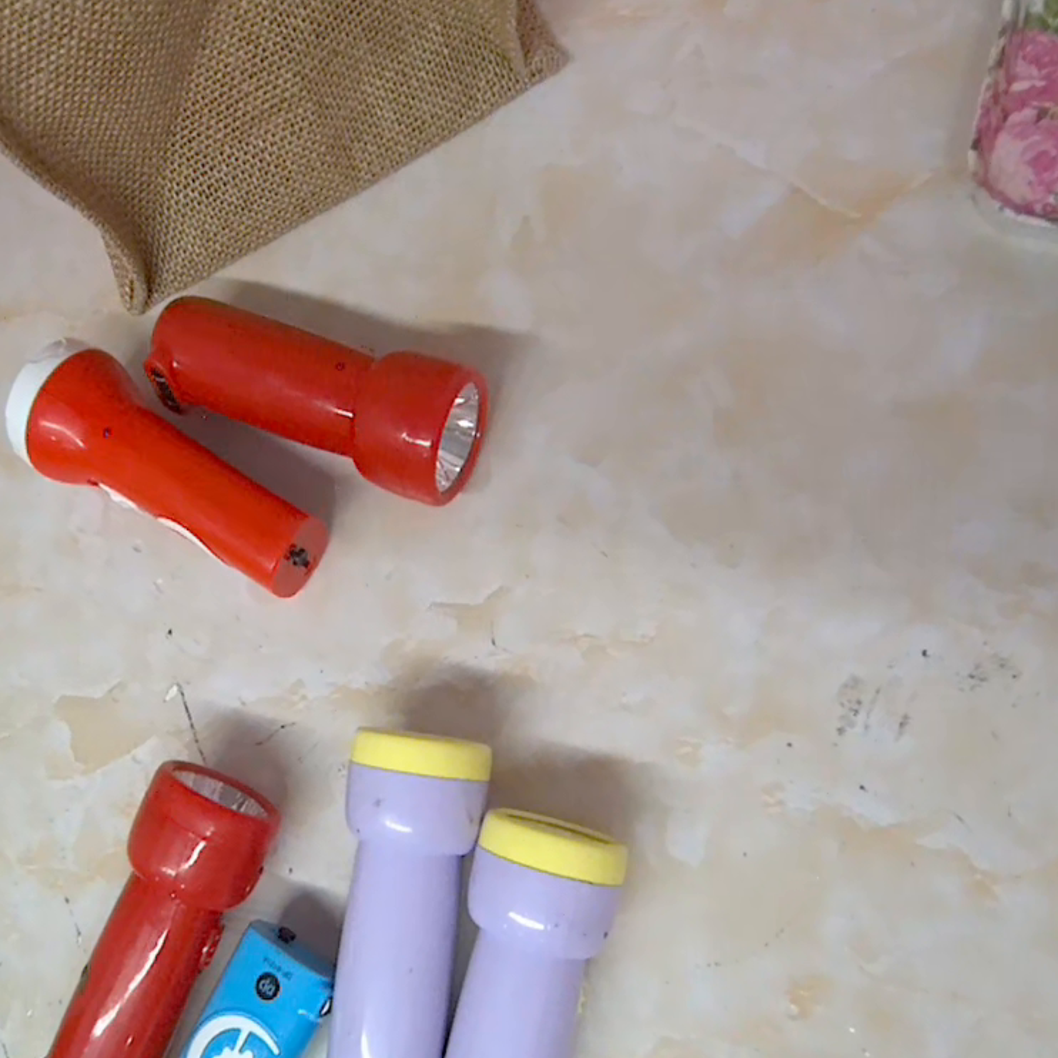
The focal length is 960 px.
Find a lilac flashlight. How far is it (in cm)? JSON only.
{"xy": [546, 883], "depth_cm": 28.1}
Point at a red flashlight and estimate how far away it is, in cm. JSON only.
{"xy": [204, 823], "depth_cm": 30.7}
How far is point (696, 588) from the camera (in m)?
0.327
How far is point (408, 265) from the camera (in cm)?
36.5
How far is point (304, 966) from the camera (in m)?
0.312
